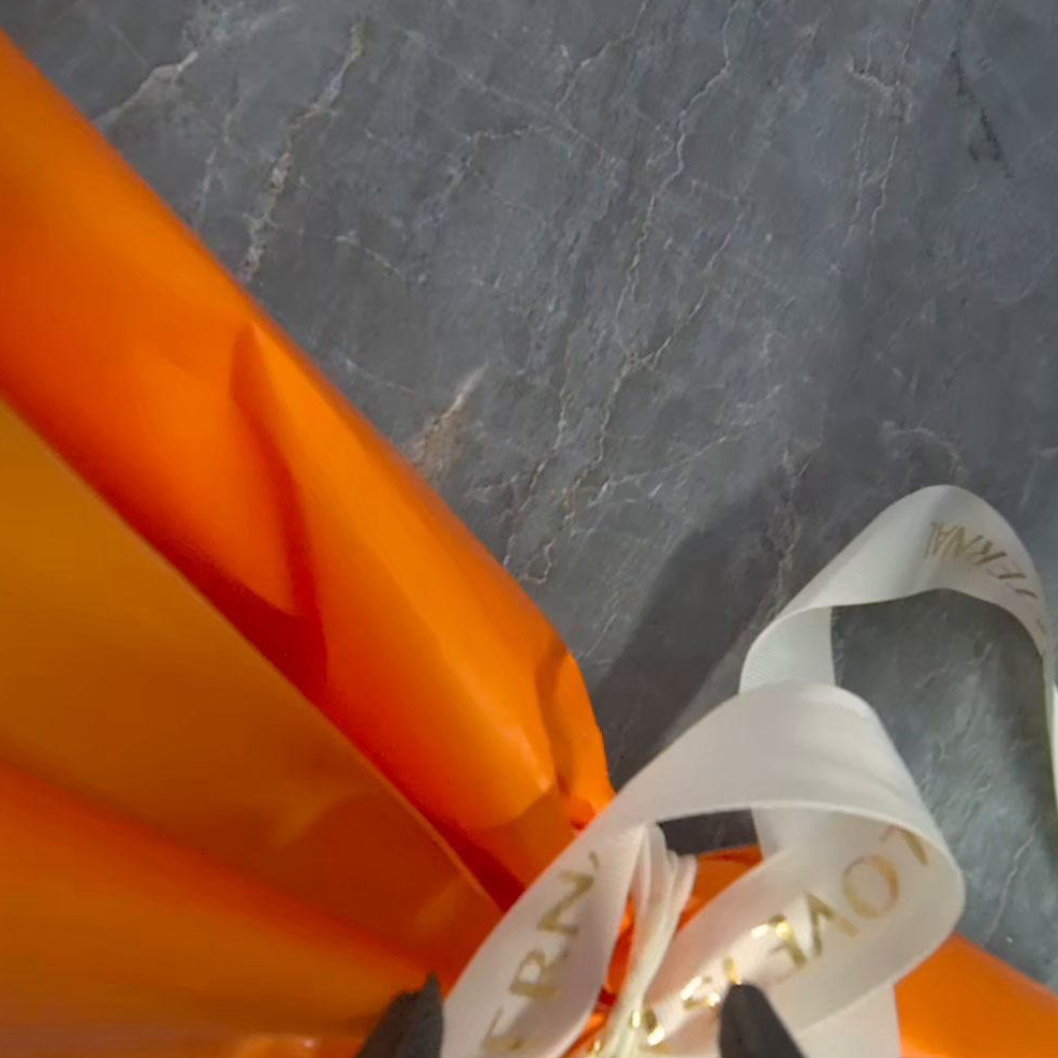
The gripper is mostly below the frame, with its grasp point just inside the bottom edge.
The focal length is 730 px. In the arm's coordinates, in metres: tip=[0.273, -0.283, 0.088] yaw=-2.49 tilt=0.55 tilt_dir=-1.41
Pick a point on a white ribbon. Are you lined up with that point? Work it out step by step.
White ribbon: pixel (935, 544)
Where the gripper would land: (531, 991)
Error right in the image ≈ 0.122 m
Error up in the image ≈ 0.071 m
Image right, in the arm's axes = (cos(yaw), sin(yaw)) = (cos(-2.49), sin(-2.49)) = (-0.795, -0.606)
Image up, in the arm's axes = (-sin(yaw), cos(yaw)) = (0.606, -0.795)
Move = error right × image right + error up × image up = 0.122 × (-0.795, -0.606) + 0.071 × (0.606, -0.795) = (-0.054, -0.130) m
New position = tip + move = (0.273, -0.283) + (-0.054, -0.130) = (0.219, -0.413) m
Distance to move = √((-0.054)² + (-0.130)²) = 0.141 m
Lined up (within 0.02 m)? 0.141 ≥ 0.02, so no
